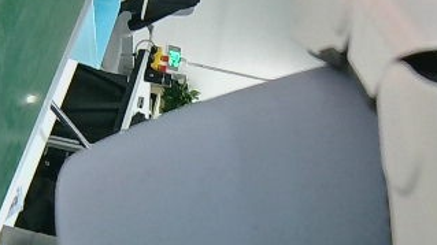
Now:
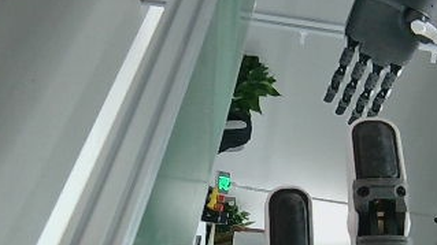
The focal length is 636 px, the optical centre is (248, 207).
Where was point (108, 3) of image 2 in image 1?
out of view
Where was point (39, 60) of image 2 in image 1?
out of view
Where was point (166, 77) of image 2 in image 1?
out of view
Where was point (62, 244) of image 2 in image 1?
out of view
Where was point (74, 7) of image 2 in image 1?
out of view
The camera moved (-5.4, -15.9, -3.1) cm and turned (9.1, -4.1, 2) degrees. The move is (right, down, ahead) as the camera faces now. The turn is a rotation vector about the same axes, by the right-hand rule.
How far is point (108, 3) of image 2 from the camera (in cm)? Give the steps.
Match in image 1: out of view, so can't triangulate
Depth by eye ≈ 93.7 cm
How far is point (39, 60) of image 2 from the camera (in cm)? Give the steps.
Match in image 1: out of view, so can't triangulate
Depth by eye ≈ 72.2 cm
